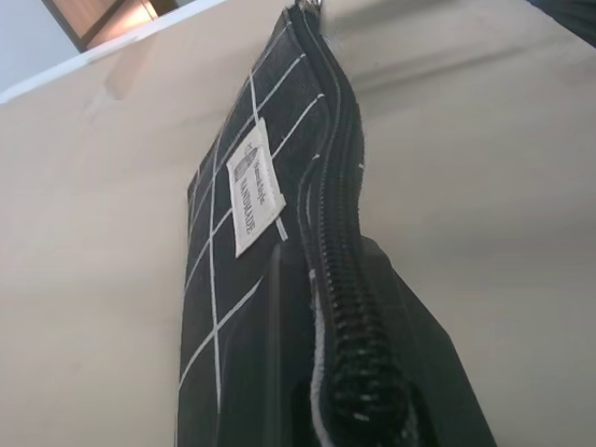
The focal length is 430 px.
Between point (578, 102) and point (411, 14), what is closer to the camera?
point (578, 102)

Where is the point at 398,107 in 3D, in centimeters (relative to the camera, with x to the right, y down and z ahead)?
(5.8, -6.8, 24.9)

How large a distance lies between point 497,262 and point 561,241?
0.88 inches

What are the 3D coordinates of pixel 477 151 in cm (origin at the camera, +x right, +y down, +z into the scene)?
(8.3, -3.4, 19.9)

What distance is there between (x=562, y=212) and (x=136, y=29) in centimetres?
75.9

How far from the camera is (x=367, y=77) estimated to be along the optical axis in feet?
0.95

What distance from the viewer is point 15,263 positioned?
0.30 meters

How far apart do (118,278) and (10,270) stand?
0.12 meters

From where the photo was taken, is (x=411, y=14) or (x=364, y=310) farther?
(x=411, y=14)

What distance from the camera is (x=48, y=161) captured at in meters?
0.42

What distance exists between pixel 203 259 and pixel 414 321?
0.11 m

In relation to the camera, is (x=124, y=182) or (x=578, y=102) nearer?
(x=578, y=102)

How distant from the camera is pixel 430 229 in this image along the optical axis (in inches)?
6.92

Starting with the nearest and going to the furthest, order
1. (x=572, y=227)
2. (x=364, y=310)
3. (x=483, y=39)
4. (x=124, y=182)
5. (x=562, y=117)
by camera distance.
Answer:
(x=364, y=310), (x=572, y=227), (x=562, y=117), (x=483, y=39), (x=124, y=182)

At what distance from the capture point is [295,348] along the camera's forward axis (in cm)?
6.5

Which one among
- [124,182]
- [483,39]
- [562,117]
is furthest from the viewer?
[124,182]

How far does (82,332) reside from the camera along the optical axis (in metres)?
0.22

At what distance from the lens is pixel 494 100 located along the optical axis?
0.22 m

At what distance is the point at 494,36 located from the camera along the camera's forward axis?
26.7 centimetres

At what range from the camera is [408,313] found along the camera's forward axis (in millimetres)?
68

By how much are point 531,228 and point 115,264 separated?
0.21 metres

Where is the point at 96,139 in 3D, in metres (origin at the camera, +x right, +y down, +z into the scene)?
(-0.198, -0.083, 0.407)

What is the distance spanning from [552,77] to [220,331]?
20.7cm
